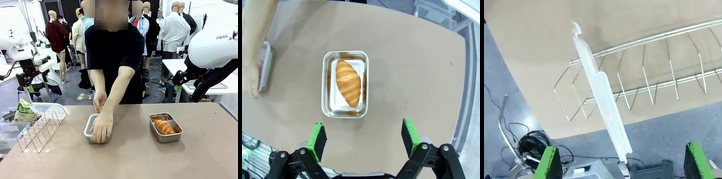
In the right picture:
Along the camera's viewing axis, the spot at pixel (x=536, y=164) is 188.8 cm out.
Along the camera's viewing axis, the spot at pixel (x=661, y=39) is 38.1 cm out.
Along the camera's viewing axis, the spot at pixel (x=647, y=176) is 166.6 cm out.
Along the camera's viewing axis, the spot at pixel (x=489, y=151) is 212.6 cm out.
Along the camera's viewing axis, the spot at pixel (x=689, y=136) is 148.8 cm out.
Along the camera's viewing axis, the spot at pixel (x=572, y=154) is 186.5 cm out.
